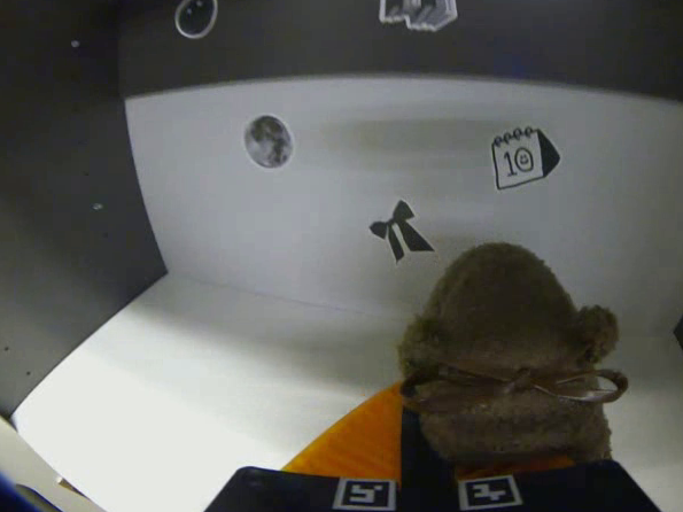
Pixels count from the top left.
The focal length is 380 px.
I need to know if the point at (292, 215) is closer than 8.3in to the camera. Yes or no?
No
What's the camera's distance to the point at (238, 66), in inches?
8.6in
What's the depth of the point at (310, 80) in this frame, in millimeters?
207mm
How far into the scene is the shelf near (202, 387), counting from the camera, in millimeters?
240mm
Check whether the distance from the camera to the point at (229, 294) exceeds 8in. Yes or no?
Yes
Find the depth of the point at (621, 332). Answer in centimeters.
22.7cm
